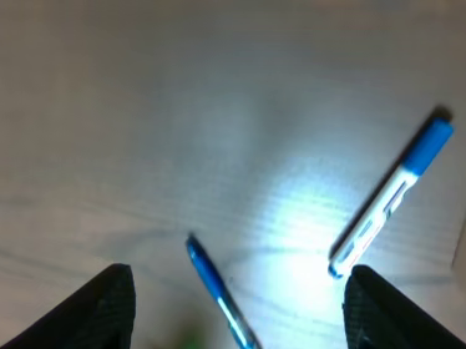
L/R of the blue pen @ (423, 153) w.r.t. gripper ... right
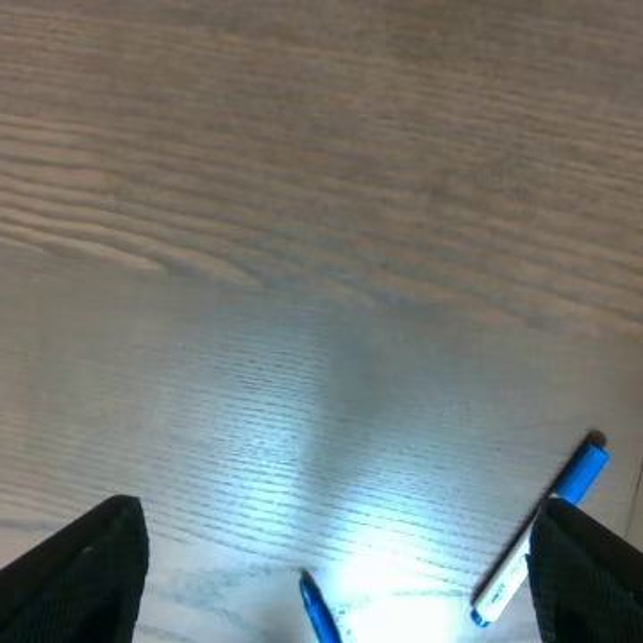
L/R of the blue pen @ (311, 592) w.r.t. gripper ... left
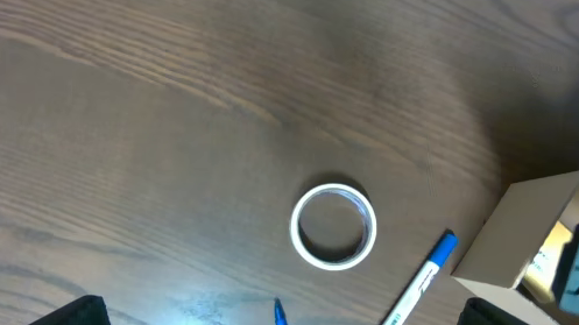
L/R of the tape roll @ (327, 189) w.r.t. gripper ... right
